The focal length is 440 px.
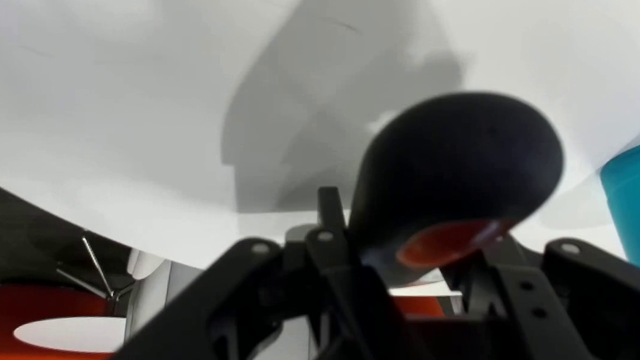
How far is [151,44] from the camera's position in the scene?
196mm

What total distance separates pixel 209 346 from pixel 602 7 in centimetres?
21.8

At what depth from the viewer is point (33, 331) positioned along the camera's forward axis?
1928 millimetres

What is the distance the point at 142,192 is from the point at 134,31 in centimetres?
14.2

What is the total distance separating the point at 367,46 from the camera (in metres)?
0.210

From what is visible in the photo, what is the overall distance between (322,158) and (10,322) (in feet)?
8.851

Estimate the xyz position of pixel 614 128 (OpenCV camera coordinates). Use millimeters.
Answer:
(185, -33, 287)

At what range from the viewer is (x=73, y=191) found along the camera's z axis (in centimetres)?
29.3

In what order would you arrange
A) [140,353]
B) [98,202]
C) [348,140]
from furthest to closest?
[98,202], [348,140], [140,353]

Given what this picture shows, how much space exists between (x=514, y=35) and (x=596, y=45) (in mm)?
46

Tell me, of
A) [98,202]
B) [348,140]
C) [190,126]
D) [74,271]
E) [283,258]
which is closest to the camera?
[283,258]

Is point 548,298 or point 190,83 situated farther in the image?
point 190,83

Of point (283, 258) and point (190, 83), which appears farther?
point (190, 83)

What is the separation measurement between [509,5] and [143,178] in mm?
234

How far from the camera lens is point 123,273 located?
7.889 feet

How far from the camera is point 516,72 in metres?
0.235

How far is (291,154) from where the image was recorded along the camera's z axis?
0.930 ft

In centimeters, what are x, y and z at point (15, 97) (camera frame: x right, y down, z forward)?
(-15.3, -4.2, 21.5)

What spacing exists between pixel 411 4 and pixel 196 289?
151 millimetres

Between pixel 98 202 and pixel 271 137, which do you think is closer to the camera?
pixel 271 137

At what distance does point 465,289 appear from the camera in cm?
13.3

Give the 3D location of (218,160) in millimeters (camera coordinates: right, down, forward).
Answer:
(-65, -13, 279)

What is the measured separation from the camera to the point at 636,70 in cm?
24.2
